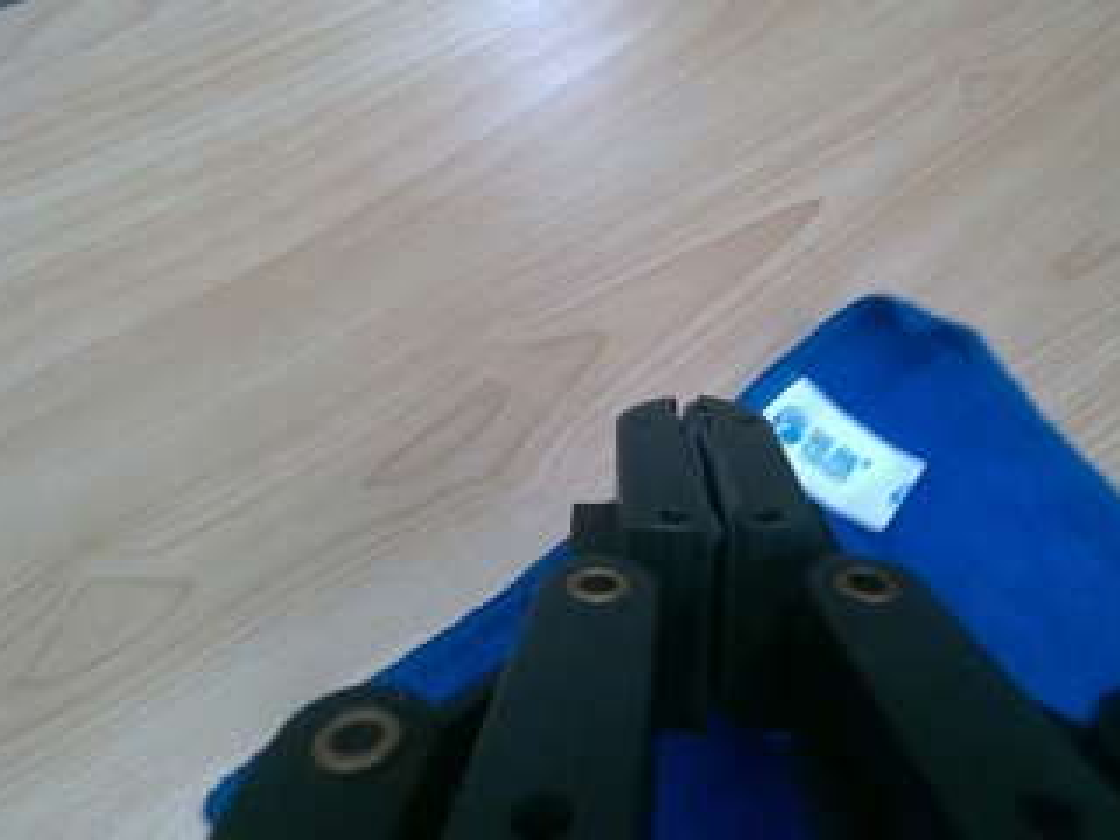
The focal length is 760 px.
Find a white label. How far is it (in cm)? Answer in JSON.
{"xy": [852, 456], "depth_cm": 16.2}
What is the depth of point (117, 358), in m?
0.168
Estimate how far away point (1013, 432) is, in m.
0.164
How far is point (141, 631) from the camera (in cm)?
14.2
